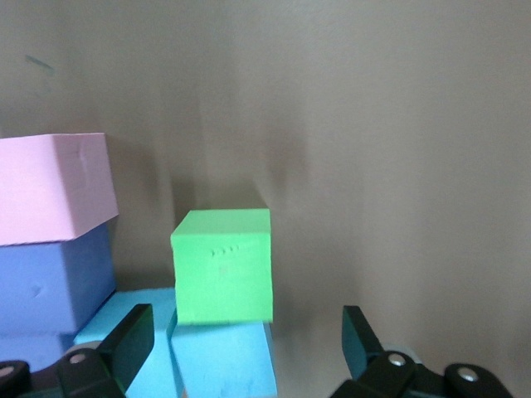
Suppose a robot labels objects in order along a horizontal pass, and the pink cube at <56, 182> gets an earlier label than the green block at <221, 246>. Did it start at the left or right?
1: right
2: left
2
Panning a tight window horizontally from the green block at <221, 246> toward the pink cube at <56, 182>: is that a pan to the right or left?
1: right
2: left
2
